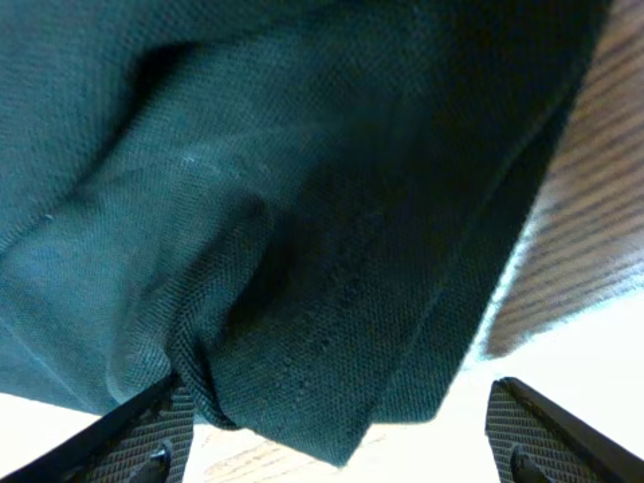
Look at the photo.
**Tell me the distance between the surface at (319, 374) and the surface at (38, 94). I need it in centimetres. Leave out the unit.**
7.3

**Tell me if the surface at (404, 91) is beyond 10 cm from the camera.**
no

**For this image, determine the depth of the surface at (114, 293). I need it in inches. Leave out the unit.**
4.7

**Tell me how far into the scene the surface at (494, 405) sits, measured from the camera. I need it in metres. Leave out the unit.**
0.092

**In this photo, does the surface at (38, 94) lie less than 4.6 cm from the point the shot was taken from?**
no

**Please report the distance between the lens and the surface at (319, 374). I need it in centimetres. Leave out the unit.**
8.3

